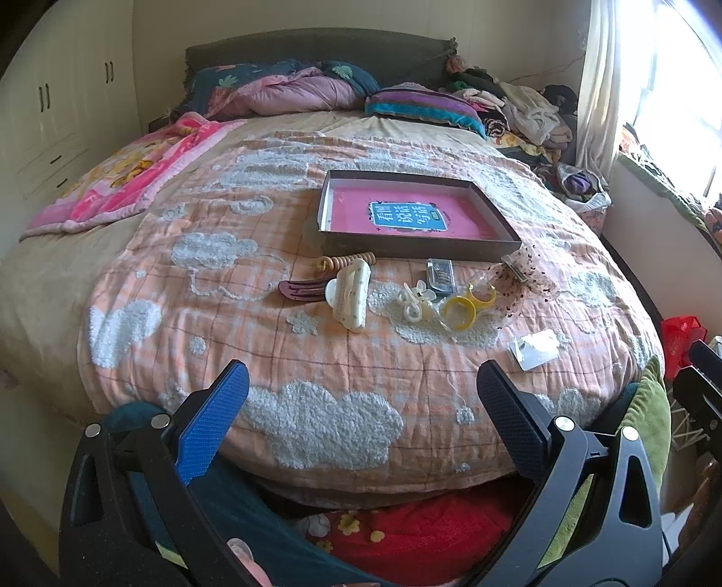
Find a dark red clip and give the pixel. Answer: (300, 289)
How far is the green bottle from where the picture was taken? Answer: not found
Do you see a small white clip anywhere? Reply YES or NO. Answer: YES
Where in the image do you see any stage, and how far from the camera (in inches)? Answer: not in view
